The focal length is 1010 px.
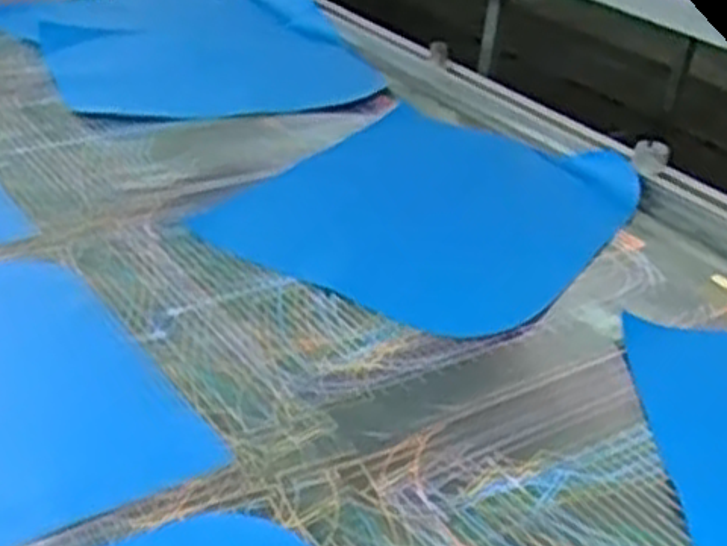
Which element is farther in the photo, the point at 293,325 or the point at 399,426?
the point at 293,325

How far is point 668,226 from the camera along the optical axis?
105.7cm

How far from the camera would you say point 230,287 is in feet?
2.923

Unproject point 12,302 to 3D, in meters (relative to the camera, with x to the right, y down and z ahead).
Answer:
(-0.296, 0.025, 0.846)

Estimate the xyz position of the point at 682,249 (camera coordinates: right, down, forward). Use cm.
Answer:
(32.0, -2.4, 102.7)

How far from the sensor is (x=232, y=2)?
1481 mm

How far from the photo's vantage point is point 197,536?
0.647 metres

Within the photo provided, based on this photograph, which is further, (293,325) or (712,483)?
(293,325)

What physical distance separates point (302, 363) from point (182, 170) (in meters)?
0.331

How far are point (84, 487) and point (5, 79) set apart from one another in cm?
65.9

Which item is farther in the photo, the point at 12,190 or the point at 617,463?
the point at 12,190

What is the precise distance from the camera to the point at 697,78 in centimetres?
262.0

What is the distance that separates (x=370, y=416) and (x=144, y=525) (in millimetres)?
193

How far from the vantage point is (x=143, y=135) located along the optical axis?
1.129m

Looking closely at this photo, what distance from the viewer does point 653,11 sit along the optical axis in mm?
2424

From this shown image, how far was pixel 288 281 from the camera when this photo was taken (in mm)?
902

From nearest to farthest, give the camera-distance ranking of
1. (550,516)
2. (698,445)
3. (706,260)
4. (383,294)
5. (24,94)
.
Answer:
1. (550,516)
2. (698,445)
3. (383,294)
4. (706,260)
5. (24,94)

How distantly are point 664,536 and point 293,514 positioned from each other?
0.251m

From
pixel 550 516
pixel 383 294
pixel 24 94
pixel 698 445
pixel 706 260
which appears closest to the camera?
pixel 550 516

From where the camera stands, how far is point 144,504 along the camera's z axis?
66.4 cm

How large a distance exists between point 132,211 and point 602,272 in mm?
453

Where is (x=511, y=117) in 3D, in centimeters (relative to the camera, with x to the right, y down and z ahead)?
(18.1, -19.1, 125.2)

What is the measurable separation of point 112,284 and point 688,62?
6.685 feet
